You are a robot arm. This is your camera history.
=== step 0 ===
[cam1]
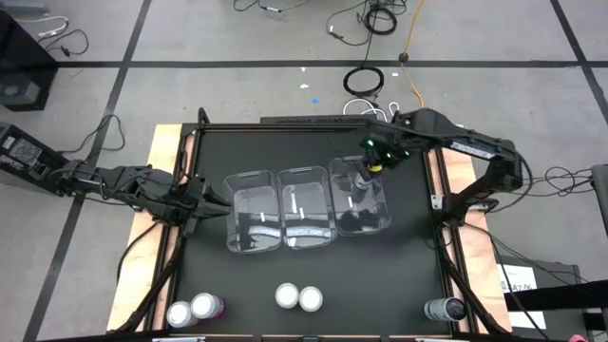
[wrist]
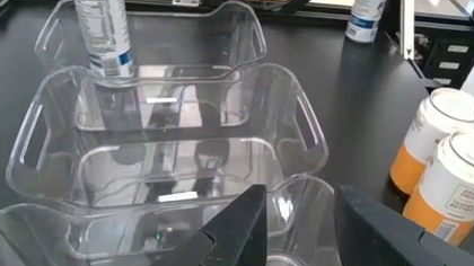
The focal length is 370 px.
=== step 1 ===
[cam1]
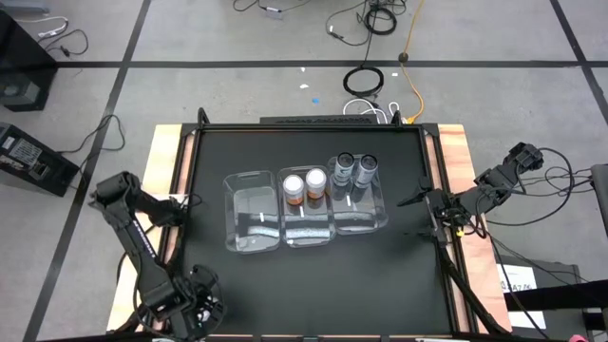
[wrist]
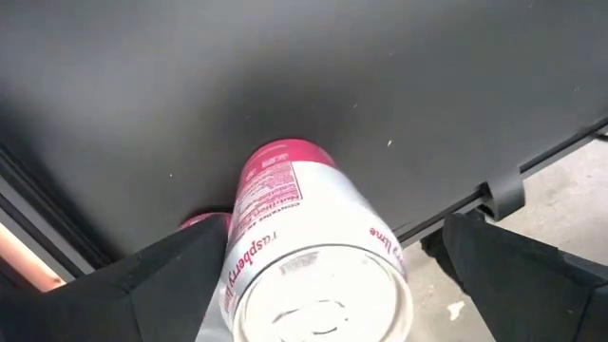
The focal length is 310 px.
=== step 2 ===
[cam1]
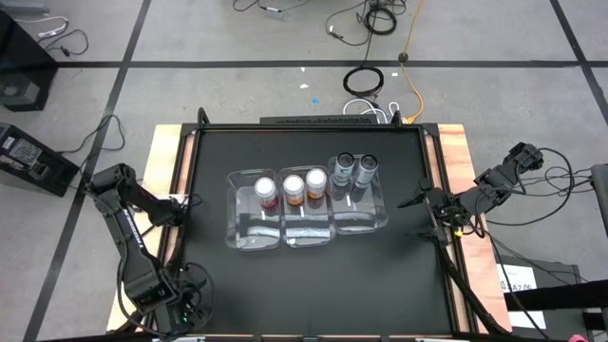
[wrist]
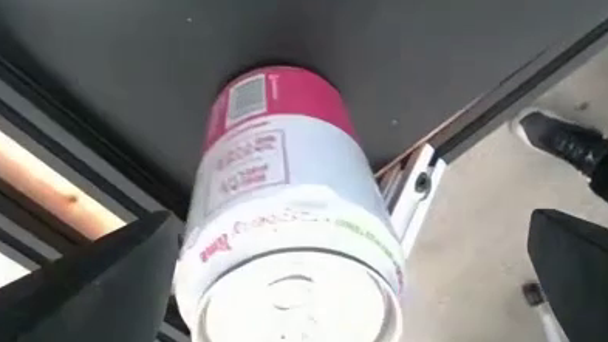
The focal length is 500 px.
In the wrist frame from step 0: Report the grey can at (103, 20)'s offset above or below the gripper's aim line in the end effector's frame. 37 mm up
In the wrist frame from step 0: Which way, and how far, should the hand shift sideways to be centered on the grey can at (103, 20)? 217 mm to the left
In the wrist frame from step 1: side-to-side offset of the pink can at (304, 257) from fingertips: 11 mm to the left
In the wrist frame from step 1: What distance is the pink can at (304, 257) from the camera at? 87 mm
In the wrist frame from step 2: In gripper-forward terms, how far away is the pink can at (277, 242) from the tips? 18 mm
